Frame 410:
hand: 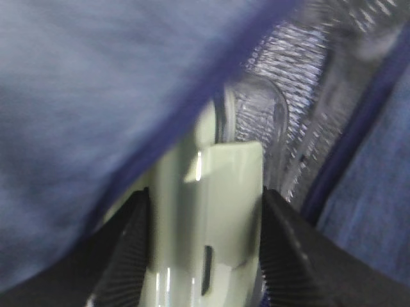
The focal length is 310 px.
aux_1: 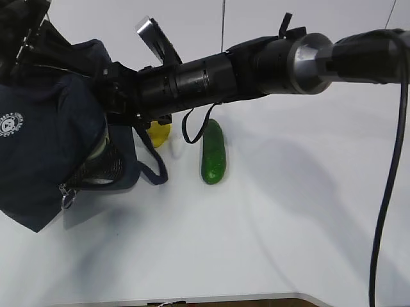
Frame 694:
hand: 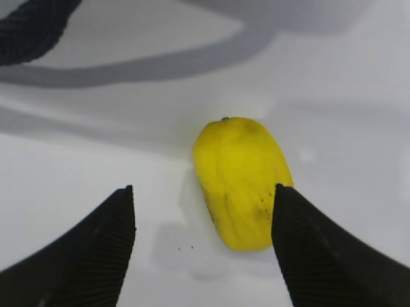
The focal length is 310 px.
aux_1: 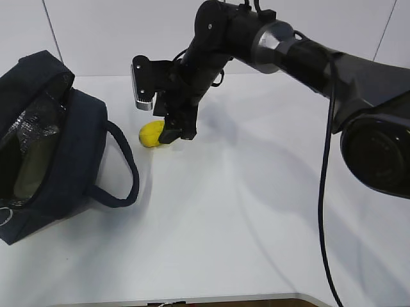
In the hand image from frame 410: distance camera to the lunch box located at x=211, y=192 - 3.7in.
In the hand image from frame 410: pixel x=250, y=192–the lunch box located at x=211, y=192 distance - 0.6in.
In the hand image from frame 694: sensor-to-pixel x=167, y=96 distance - 7.2in.
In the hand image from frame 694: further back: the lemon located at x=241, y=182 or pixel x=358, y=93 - Pixel x=358, y=93.
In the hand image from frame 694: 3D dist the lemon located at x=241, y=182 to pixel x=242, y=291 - 3.4in.
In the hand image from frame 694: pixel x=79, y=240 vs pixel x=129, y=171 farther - Pixel x=129, y=171.
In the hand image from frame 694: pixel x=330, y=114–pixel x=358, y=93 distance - 1.1in.
